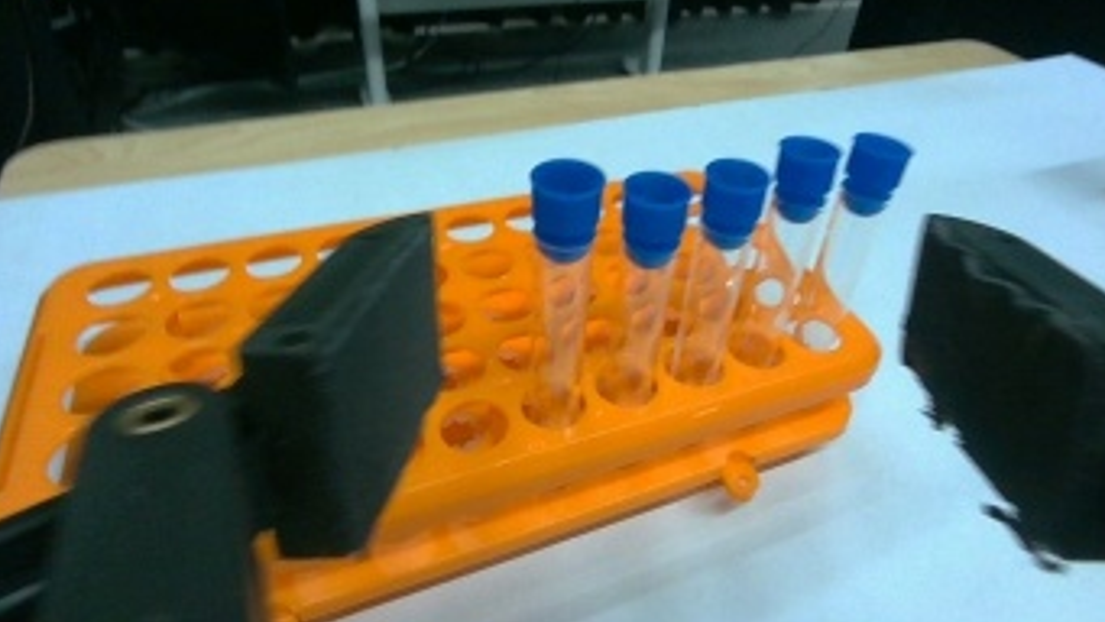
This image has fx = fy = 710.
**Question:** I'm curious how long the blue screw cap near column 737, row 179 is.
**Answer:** That's around 23 mm.

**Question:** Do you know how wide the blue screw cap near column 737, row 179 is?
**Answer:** About 13 mm across.

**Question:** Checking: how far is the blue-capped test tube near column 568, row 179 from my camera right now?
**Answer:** It's about 158 mm away.

